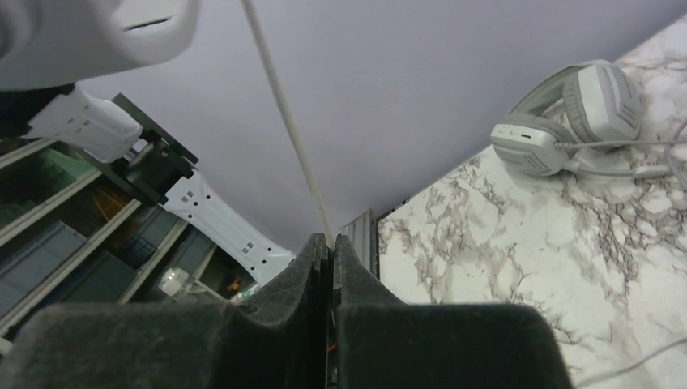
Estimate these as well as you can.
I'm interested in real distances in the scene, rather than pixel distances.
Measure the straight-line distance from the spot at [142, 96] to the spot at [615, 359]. Around 82.1 cm, point to point.
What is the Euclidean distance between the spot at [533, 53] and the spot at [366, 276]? Close to 66.4 cm.
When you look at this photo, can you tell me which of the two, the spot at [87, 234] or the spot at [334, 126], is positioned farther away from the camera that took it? The spot at [87, 234] is deeper.
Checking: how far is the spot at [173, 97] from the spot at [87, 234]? 188.9 cm
